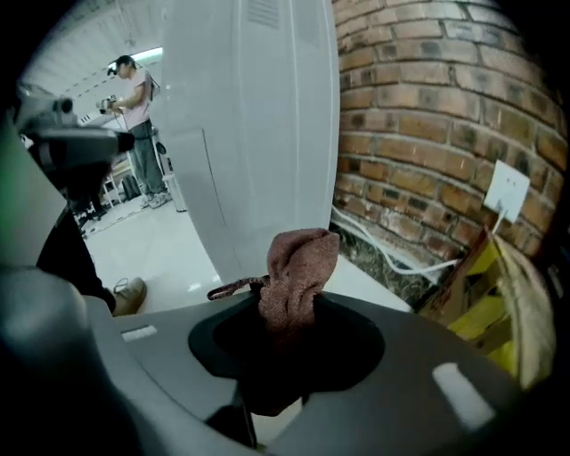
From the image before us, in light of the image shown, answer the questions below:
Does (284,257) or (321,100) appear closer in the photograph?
(284,257)

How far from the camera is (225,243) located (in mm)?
185

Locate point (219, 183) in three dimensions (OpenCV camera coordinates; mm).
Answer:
(-80, -47, 146)

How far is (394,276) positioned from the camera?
1.054ft

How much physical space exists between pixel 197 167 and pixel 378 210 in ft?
1.370

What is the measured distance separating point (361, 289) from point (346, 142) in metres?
0.455

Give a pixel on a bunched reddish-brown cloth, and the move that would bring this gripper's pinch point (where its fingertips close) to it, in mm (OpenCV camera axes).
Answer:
(298,263), offset (15, -24, -12)

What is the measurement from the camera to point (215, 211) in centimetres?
15.6

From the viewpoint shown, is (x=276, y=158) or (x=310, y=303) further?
(x=276, y=158)

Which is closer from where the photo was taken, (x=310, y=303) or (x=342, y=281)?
(x=310, y=303)

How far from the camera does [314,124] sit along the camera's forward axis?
18.5 centimetres

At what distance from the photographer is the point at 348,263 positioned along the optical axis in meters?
0.459

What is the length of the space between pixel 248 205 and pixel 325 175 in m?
0.162

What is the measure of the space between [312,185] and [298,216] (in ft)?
0.211

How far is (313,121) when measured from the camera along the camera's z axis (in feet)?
0.598

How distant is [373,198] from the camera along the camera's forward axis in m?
0.339

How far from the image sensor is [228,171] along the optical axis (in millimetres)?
145

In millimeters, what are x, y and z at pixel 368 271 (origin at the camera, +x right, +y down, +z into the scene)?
(275, 162, 400)
